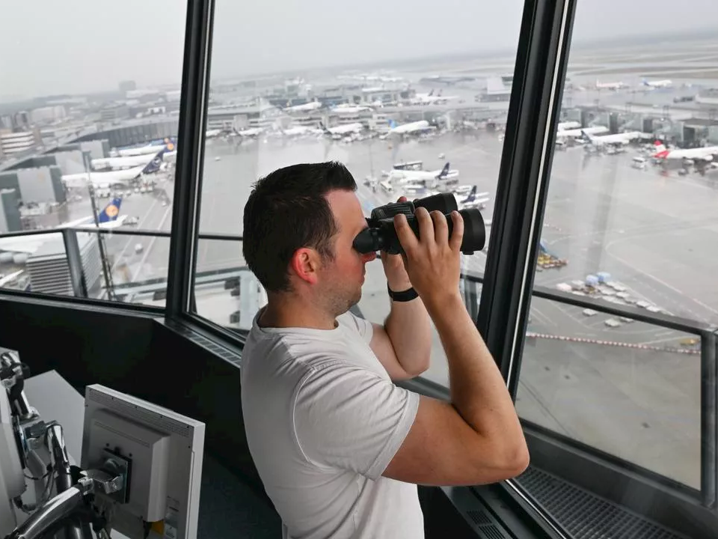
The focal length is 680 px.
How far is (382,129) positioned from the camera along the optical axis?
2.67 metres

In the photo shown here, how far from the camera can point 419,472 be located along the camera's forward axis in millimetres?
1030

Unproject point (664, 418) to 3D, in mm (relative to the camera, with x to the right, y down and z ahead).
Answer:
(823, 400, 1795)

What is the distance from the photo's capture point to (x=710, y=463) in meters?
1.66

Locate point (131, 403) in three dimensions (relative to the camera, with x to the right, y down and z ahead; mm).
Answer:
(-420, 247, 1284)

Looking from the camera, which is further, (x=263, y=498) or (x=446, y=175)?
(x=263, y=498)

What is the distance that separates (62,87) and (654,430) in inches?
147

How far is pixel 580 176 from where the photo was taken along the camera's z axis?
191 centimetres

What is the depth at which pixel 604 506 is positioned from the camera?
1.98m

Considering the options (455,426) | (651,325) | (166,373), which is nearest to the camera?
(455,426)

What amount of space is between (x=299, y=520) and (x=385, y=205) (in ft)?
1.90

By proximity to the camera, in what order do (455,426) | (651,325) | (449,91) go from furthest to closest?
(449,91), (651,325), (455,426)

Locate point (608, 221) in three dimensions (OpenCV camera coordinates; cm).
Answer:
(70, -13, 188)

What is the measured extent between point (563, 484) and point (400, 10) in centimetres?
172

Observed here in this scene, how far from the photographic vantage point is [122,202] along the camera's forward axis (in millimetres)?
4032

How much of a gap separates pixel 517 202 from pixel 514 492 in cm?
89

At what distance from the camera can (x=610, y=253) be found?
6.18 ft

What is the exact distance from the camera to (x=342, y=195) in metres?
1.23

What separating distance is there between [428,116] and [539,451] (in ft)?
3.94

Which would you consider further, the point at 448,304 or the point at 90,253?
the point at 90,253

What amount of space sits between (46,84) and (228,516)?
2783 millimetres

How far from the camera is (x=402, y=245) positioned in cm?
113

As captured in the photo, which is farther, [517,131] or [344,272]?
[517,131]
